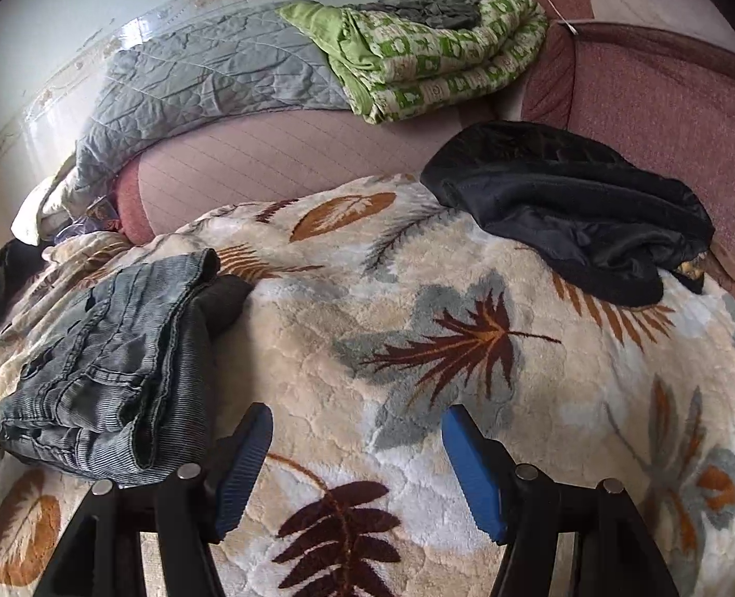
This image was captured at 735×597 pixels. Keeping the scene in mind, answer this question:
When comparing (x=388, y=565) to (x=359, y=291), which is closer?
(x=388, y=565)

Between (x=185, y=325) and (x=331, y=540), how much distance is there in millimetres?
165

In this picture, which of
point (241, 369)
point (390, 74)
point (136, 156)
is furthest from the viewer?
point (136, 156)

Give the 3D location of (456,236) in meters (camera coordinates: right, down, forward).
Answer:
(0.092, -0.065, 0.318)

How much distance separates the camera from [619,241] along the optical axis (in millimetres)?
230

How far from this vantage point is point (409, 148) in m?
0.525

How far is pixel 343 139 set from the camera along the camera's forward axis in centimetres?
50.8

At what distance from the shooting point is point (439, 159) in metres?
0.432

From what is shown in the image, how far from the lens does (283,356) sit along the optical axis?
0.205m

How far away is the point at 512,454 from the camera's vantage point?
0.454ft

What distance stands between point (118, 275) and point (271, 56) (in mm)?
436

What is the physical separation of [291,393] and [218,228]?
351 mm

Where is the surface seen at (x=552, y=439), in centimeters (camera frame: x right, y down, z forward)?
(10.2, 7.4, 14.0)

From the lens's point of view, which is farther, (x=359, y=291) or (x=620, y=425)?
(x=359, y=291)

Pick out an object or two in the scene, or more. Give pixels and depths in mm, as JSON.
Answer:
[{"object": "leaf-print blanket", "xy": [401, 320], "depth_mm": 235}]

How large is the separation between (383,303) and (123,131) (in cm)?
60.7

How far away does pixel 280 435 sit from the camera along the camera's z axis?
16.9cm

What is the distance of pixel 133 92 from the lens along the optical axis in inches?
15.75
